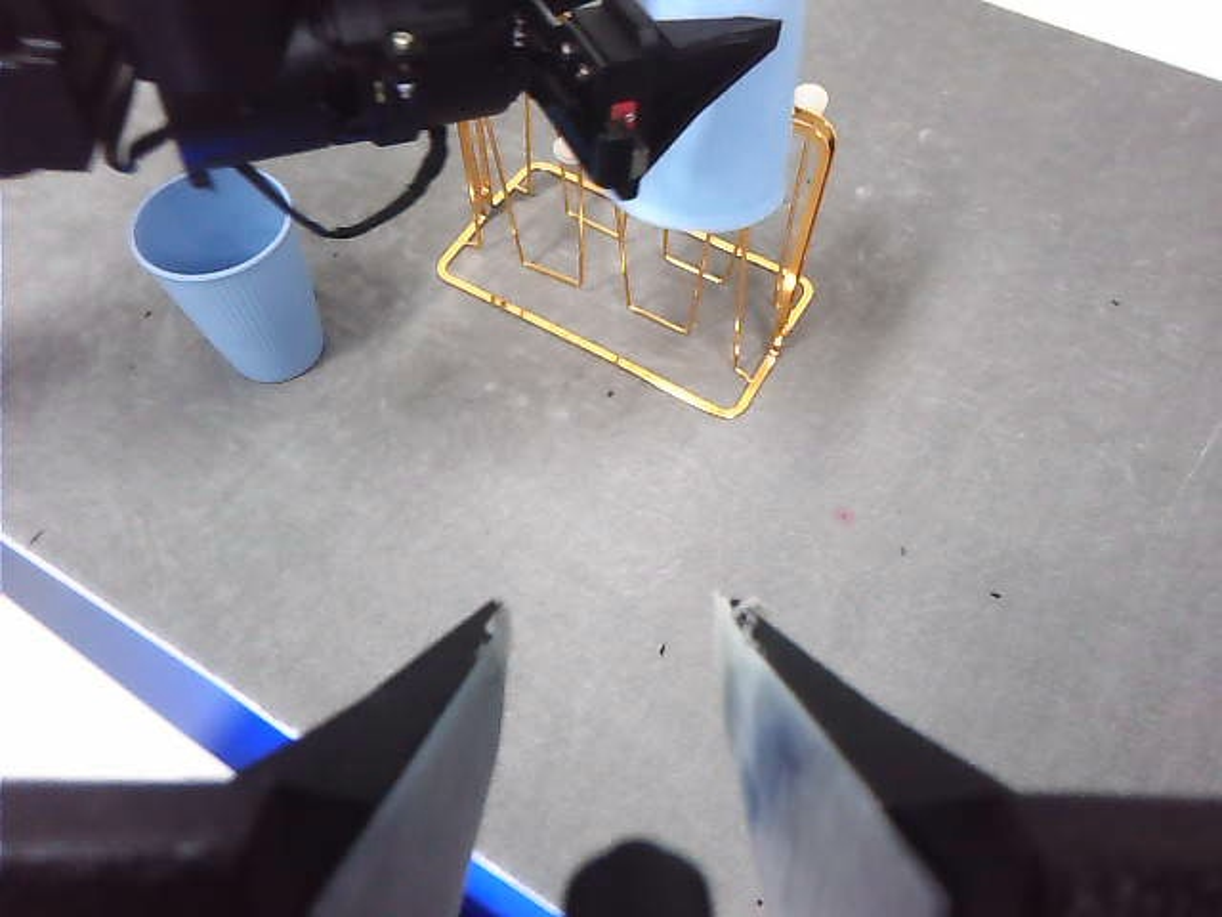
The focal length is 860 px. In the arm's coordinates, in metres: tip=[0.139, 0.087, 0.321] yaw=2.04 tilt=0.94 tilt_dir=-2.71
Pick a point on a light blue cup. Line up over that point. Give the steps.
Light blue cup: at (218, 247)
Spot straight below the gripper: (584, 878)
Gap right in the picture ≈ -0.219 m
Gap up in the picture ≈ 0.314 m
Picture right, in the arm's axes = (cos(yaw), sin(yaw)) = (cos(2.04), sin(2.04)) = (-0.452, 0.892)
Picture up, in the arm's axes = (-sin(yaw), cos(yaw)) = (-0.892, -0.452)
Move = gap right * picture right + gap up * picture up = -0.219 * (-0.452, 0.892) + 0.314 * (-0.892, -0.452) = (-0.181, -0.337) m
Target = tip + move = (0.139, 0.087) + (-0.181, -0.337) = (-0.042, -0.250) m
Length of the move = sqrt((-0.181)^2 + (-0.337)^2) = 0.383 m
Lined up before moving (within 0.02 m)? 0.383 >= 0.02, so no
